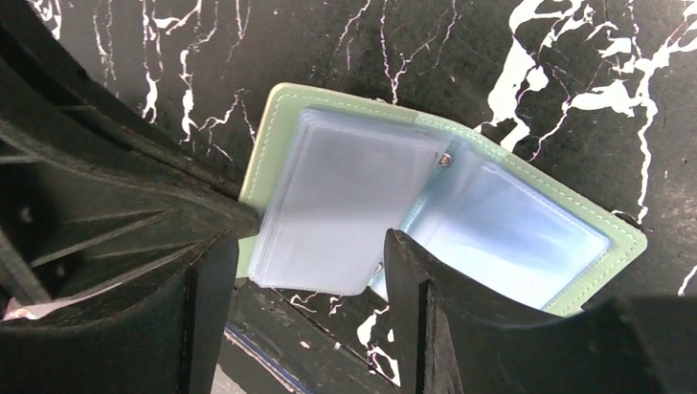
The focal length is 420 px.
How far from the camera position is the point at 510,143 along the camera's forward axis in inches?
6.58

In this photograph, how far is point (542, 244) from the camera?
0.537ft

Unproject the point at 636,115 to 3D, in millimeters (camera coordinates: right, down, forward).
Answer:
(98, -28, 143)

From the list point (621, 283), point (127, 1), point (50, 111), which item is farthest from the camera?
point (127, 1)

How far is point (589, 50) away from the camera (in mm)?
143

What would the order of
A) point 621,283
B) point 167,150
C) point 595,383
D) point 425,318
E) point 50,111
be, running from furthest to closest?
point 621,283
point 167,150
point 50,111
point 425,318
point 595,383

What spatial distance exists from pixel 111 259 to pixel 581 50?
185 mm

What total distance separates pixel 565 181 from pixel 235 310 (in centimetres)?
24.2

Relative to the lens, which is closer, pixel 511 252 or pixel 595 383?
pixel 595 383

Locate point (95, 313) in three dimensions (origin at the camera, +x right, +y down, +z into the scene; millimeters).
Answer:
(-45, 21, 72)

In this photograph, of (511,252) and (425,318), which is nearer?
(425,318)

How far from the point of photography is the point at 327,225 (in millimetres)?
172

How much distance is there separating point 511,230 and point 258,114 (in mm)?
140

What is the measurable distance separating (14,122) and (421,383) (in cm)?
11.4

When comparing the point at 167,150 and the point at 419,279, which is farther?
the point at 167,150

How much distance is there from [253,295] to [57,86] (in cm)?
20.3

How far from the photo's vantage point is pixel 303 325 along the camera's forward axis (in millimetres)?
276

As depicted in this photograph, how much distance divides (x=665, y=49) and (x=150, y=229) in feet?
0.604

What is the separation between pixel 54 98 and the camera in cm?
11.8

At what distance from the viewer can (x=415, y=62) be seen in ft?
0.568

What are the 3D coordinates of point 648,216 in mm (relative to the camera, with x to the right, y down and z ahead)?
(108, 7, 153)

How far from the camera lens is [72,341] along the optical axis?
51 mm

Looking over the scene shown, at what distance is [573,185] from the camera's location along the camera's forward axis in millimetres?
161
